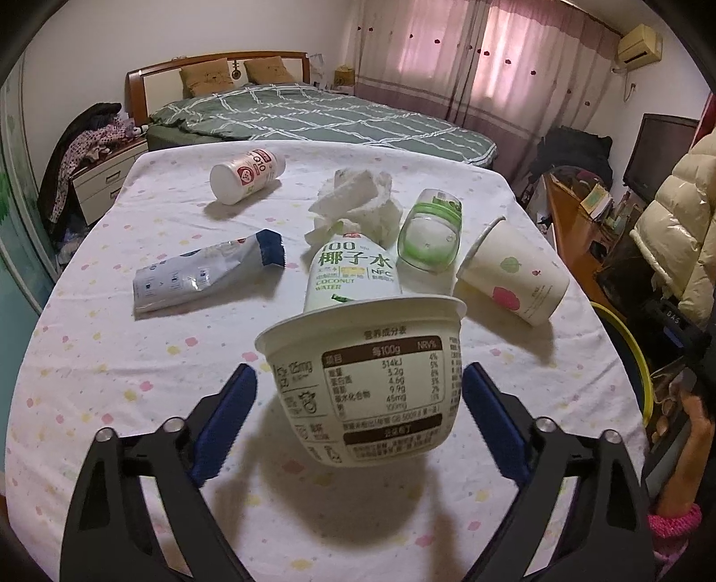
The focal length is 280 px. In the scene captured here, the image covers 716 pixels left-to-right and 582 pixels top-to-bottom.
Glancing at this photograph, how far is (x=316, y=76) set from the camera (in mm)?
2414

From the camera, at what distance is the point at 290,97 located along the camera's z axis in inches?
70.33

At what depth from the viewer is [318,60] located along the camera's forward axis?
2.245 meters

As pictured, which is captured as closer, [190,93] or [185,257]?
[185,257]

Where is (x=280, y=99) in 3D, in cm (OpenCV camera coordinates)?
(-58.2, -153.8, 170.2)

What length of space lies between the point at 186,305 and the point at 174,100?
227.4cm

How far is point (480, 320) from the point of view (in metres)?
0.202

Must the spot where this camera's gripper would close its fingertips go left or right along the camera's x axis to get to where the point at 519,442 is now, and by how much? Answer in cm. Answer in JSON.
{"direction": "right", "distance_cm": 4.7}

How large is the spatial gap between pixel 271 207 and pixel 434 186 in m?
0.225

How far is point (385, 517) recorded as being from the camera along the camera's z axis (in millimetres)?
103

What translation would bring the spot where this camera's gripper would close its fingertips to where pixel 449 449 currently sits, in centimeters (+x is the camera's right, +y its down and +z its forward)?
(5.4, 5.3, 0.2)

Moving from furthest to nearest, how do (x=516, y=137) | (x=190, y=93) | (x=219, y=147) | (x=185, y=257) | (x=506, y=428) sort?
(x=516, y=137) > (x=190, y=93) > (x=219, y=147) > (x=185, y=257) > (x=506, y=428)

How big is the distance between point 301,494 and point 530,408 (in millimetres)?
157

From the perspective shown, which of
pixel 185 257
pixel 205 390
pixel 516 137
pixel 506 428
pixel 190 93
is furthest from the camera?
pixel 516 137

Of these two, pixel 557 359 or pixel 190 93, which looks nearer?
pixel 557 359

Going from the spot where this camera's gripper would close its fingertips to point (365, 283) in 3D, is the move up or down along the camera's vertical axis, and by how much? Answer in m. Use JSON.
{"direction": "up", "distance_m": 0.041}

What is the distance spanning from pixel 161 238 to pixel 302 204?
0.150 m

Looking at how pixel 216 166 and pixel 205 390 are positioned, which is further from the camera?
pixel 216 166

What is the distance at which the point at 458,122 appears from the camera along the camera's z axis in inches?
92.09

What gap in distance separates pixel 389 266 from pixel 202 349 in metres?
0.125

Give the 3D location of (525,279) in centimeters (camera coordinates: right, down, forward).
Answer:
(12.9, -1.2, 18.0)

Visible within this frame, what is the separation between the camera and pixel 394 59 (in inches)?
87.91

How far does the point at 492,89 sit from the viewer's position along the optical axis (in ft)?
6.406

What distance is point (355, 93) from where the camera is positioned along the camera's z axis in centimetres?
268.3

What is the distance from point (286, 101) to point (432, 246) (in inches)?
81.71

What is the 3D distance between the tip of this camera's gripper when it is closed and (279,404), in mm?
49

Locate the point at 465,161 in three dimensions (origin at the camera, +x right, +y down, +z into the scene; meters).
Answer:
(0.514, -0.625, 1.104)
